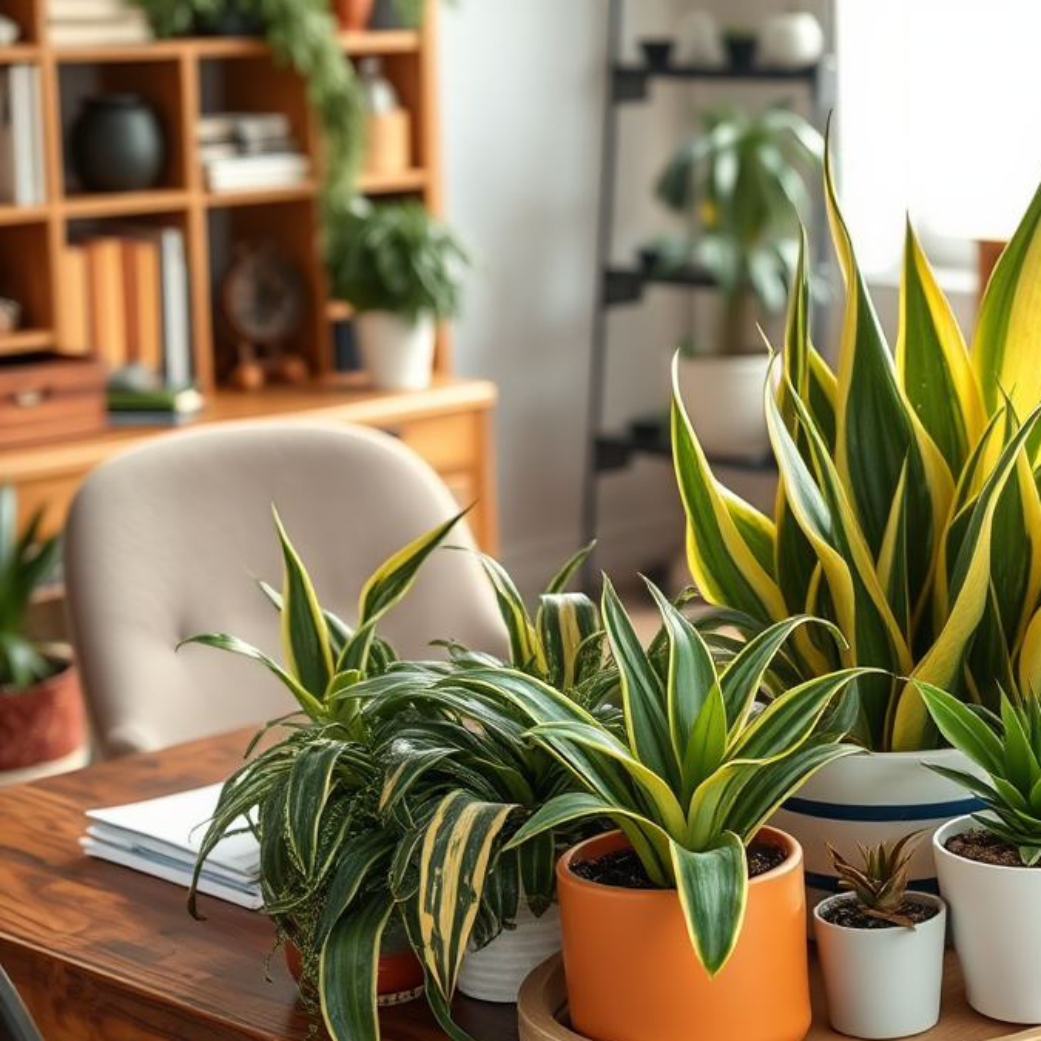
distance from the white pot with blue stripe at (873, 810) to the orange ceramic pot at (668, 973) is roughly 0.21 metres
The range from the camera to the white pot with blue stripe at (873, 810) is 1.99 metres.
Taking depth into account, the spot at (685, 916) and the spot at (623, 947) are 0.06 metres apart.
